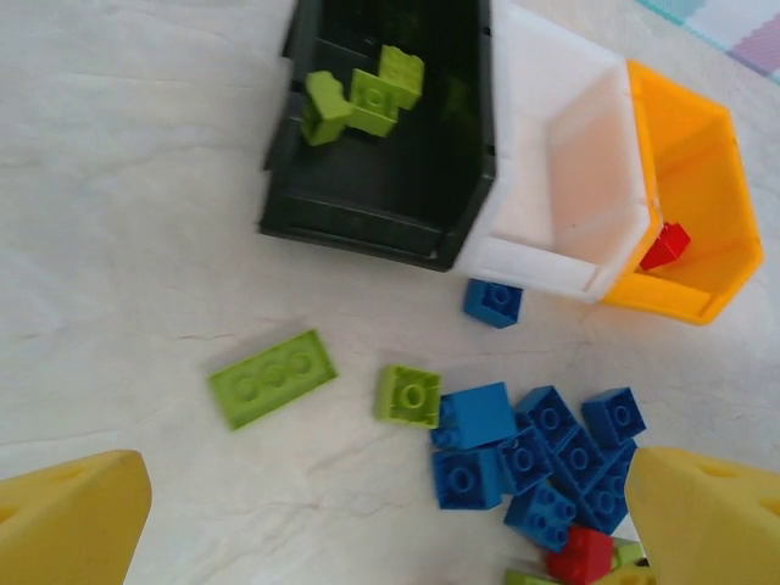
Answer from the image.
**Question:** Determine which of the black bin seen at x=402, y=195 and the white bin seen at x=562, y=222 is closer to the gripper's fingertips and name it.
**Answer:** black bin

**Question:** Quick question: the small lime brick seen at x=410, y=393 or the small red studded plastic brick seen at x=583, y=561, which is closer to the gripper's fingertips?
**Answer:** small lime brick

